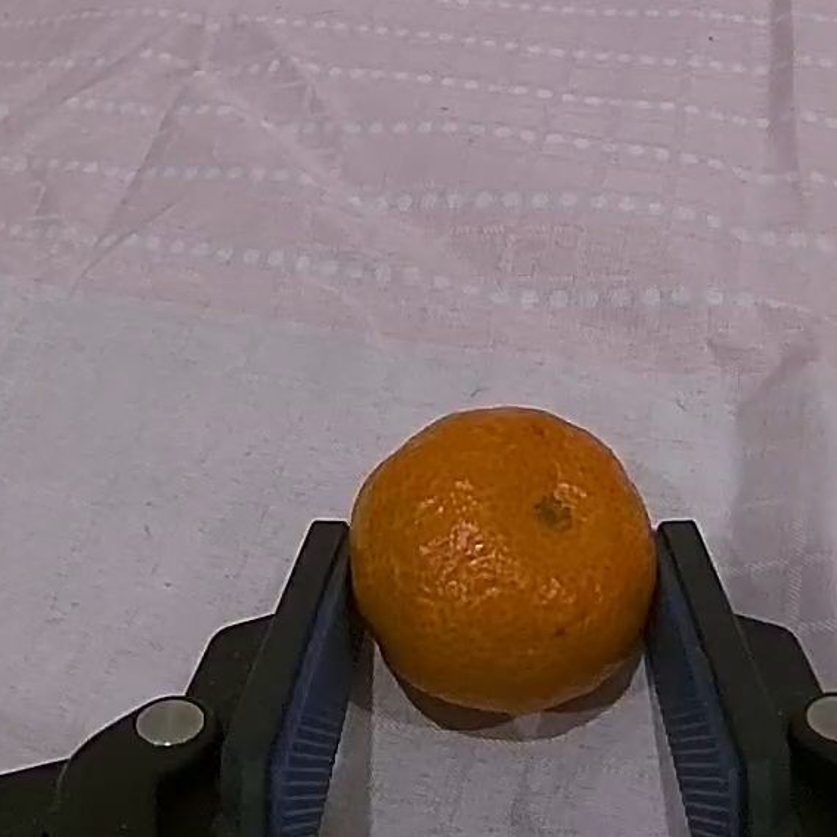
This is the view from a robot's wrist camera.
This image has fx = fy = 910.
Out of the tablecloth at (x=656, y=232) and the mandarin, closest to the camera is the mandarin.
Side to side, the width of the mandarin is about 3.7 cm.
